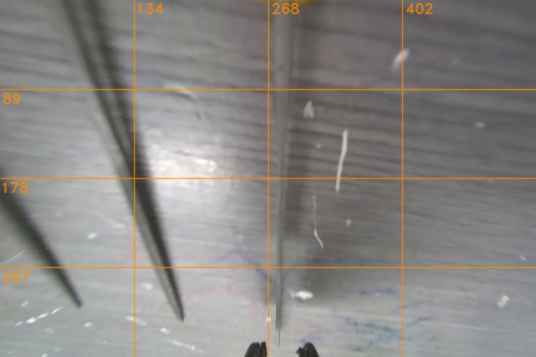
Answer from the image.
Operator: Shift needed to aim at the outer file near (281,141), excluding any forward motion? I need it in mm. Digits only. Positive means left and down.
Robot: +2, -74
